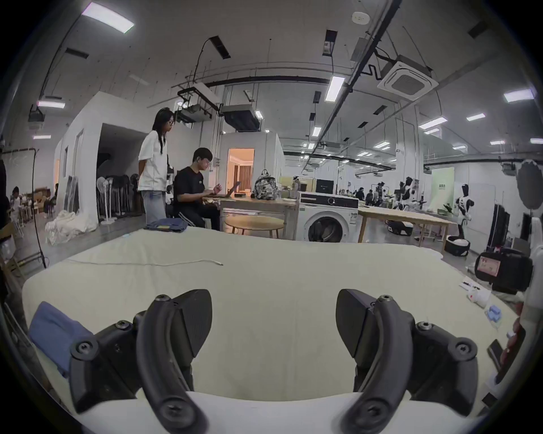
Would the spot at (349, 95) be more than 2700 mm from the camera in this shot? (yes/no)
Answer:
yes
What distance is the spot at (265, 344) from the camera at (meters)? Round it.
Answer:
roughly 0.28 m
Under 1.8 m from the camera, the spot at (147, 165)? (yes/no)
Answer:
yes
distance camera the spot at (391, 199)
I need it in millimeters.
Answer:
roughly 5314 mm
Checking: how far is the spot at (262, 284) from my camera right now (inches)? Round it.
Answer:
roughly 20 in
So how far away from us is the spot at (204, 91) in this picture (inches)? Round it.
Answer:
roughly 123 in
